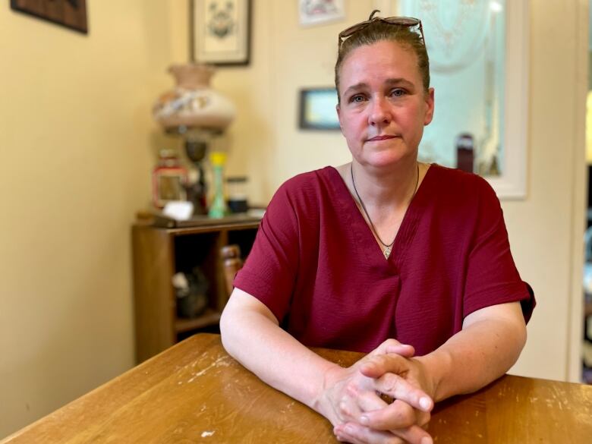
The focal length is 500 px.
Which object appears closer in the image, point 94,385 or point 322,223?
point 322,223

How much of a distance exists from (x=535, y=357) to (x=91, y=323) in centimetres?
186

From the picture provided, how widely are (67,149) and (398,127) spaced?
1.33 metres

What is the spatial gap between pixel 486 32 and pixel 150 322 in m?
1.87

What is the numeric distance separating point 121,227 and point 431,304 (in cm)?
150

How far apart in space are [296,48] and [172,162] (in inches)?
30.9

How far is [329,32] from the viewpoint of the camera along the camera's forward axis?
226 cm

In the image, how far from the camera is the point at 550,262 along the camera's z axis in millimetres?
2084

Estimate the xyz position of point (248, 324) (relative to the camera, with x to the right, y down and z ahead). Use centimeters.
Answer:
(-9, 20, 95)

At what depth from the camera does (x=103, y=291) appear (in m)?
2.03

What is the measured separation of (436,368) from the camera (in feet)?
2.55

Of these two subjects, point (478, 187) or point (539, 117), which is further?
point (539, 117)

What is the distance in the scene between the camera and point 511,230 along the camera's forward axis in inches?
83.1

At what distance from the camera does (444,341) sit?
108cm

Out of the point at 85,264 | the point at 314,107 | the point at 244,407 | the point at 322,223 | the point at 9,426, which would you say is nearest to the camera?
the point at 244,407

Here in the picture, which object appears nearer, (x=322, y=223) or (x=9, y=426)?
(x=322, y=223)

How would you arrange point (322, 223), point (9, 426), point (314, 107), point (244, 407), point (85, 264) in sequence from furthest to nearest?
point (314, 107) → point (85, 264) → point (9, 426) → point (322, 223) → point (244, 407)

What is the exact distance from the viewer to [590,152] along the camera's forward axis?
3059 millimetres

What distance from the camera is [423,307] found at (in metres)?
1.05

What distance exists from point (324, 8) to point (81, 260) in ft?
4.93

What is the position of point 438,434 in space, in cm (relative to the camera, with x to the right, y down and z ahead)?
(20, 29, 69)

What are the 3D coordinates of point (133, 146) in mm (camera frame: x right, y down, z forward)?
(-714, -333, 2186)

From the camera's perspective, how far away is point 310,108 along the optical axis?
2330 millimetres
